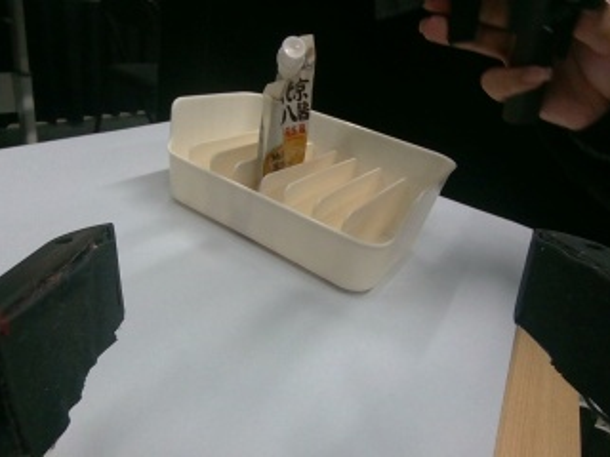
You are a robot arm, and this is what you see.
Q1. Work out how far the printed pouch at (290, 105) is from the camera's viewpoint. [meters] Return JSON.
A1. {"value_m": 0.323}

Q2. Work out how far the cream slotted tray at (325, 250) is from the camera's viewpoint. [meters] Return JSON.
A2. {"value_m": 0.308}

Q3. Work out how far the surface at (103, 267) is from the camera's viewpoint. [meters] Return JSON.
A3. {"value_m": 0.078}

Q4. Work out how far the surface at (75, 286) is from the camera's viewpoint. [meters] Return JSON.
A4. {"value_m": 0.070}

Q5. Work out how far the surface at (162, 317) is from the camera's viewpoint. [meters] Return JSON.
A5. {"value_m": 0.257}

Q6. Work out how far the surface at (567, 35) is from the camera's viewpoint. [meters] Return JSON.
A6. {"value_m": 0.230}

